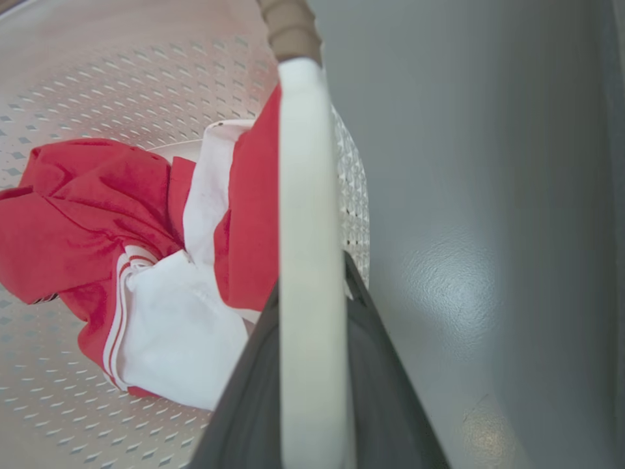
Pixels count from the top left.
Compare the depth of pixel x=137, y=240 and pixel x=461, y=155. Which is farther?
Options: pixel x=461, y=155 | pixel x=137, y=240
pixel x=461, y=155
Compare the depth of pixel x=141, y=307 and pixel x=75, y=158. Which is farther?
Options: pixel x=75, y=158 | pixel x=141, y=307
pixel x=75, y=158
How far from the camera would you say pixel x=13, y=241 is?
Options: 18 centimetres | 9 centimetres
18 centimetres
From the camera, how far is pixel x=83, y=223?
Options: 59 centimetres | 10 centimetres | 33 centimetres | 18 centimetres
18 centimetres
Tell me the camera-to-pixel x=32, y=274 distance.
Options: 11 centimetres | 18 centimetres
18 centimetres
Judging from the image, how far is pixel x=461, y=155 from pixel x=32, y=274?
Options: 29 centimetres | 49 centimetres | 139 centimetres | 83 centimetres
29 centimetres
